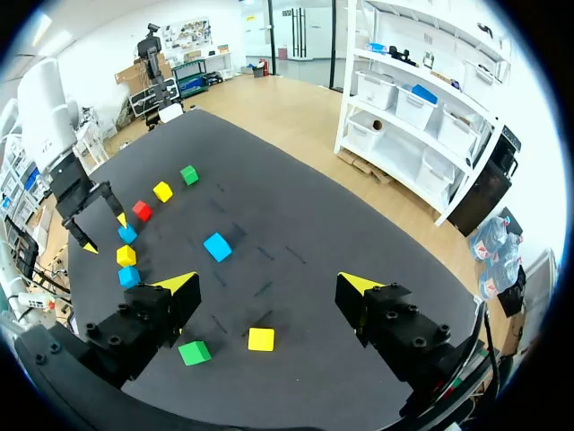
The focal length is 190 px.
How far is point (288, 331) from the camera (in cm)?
22.3
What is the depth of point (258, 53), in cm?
297.9
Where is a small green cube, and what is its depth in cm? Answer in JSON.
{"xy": [194, 354], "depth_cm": 17.6}
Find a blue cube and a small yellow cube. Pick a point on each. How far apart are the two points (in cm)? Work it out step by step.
Blue cube: pixel (218, 247), depth ≈ 27.9 cm
Small yellow cube: pixel (126, 255), depth ≈ 26.6 cm
Gap in the image plane ≈ 19.0 cm
Depth gap = 27.9 − 26.6 = 1.3 cm
Straight-line distance = √(gap in the image plane² + depth gap²) = √(19.0² + 1.3²) = 19.0 cm
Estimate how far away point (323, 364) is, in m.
0.189
